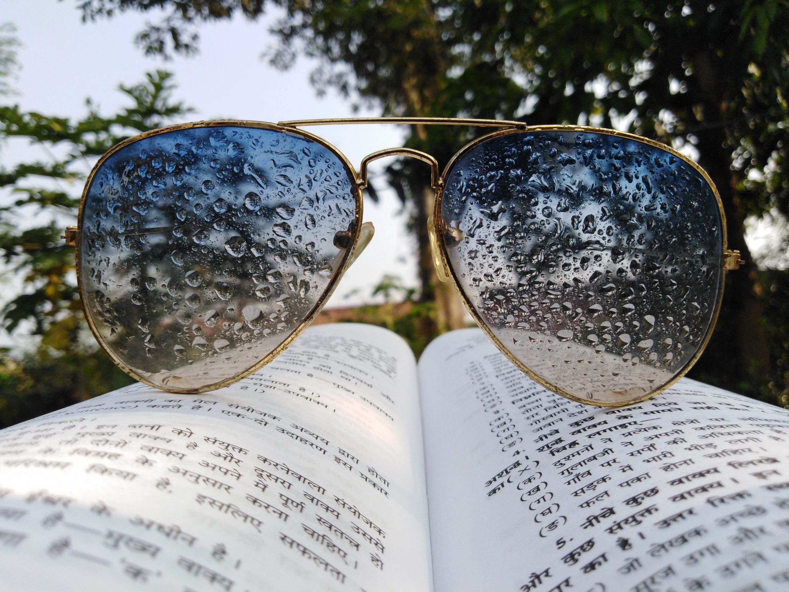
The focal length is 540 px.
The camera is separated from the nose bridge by 11.5 centimetres.
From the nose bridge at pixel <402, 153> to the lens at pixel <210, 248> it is 4.5 centimetres.
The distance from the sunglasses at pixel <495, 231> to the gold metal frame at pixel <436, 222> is 1.3 centimetres.
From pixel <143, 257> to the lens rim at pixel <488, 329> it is 7.3 centimetres.
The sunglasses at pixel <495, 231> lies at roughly 11.0 centimetres from the camera.
